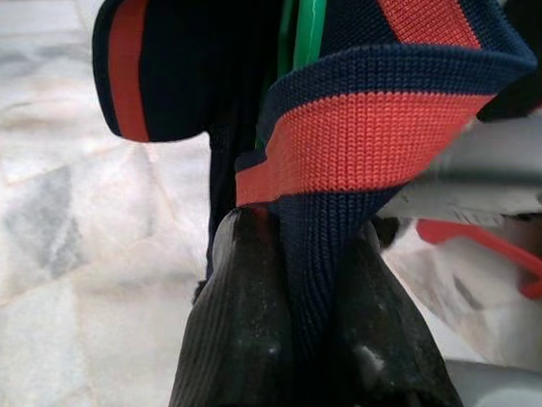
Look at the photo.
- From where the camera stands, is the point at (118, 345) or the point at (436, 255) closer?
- That's the point at (118, 345).
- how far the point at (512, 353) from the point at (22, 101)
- Looks like 132.5 centimetres.
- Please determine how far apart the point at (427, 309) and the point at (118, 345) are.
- About 69.8 centimetres apart.
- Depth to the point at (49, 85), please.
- I'd estimate 96.6 centimetres.
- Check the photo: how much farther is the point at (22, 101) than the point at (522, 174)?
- Approximately 61.8 centimetres.
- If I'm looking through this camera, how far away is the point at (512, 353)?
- 92.0 centimetres or so.
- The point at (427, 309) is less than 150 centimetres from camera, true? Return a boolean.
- true
